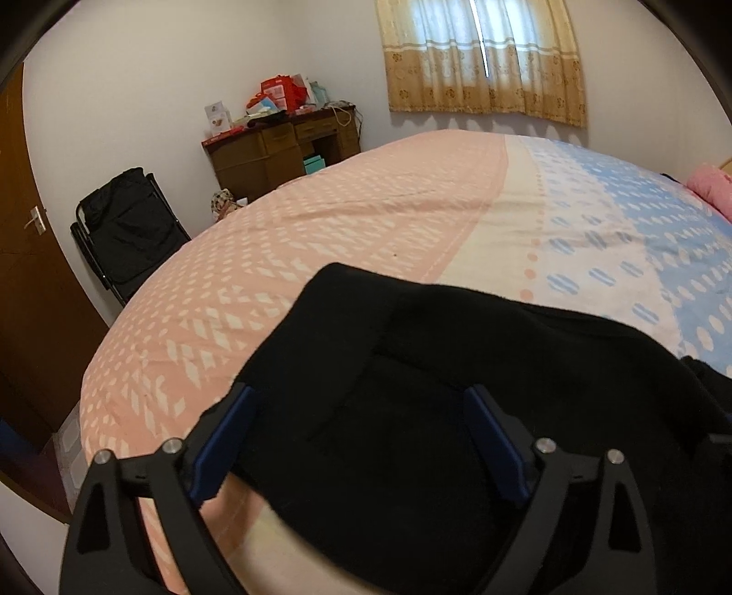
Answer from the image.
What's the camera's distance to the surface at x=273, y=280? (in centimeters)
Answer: 21
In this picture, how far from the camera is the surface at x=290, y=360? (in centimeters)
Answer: 12
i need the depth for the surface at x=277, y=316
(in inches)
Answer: 7
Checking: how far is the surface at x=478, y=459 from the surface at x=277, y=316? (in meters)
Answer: 0.14
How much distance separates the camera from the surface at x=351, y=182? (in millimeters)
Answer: 396
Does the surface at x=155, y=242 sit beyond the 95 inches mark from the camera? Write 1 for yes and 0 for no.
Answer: 0
